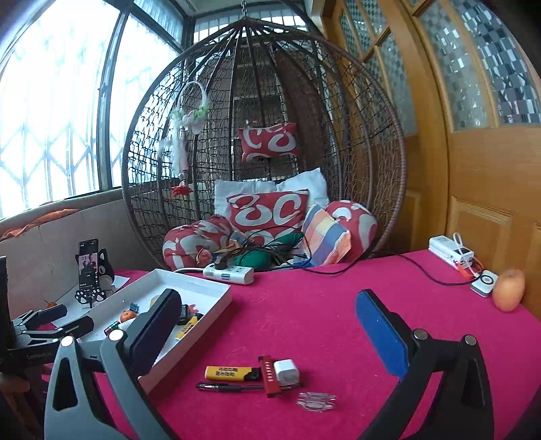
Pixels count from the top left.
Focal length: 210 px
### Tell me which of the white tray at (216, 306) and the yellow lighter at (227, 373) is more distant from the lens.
Looks like the white tray.

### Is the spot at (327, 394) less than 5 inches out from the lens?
No

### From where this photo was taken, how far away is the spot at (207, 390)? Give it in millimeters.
It's about 213 millimeters away.

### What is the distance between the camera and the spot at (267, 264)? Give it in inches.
About 25.4 inches.

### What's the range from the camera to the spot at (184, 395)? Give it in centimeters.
It's about 19.9 centimeters away.

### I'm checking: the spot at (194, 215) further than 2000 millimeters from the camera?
No

